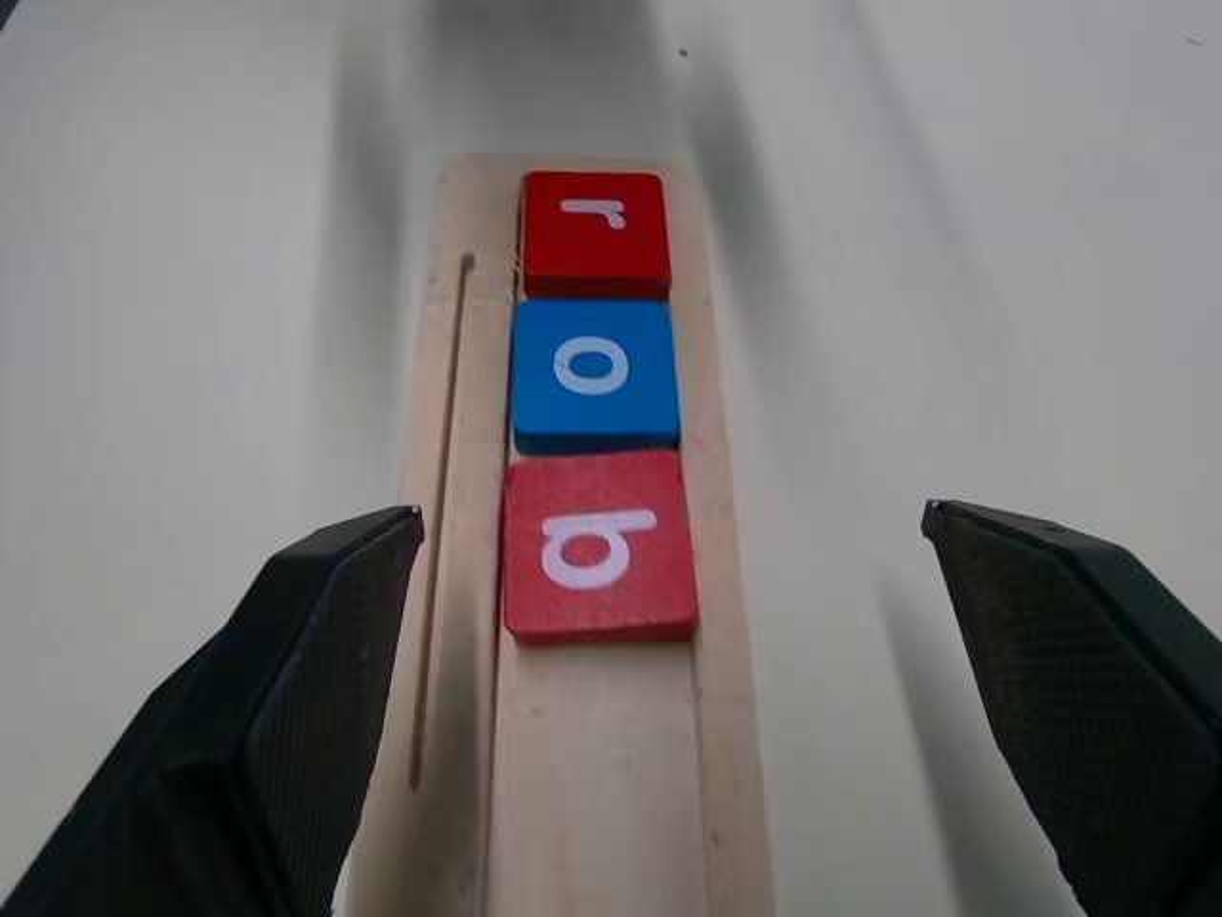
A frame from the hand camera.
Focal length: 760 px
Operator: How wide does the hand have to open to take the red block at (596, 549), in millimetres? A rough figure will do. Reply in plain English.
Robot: The red block at (596, 549) is roughly 28mm across.
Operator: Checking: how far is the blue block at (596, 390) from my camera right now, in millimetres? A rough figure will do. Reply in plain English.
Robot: The blue block at (596, 390) is at a depth of 126mm.
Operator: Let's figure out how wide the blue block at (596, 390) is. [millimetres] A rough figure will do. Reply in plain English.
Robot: Measured across, the blue block at (596, 390) comes to 27mm.
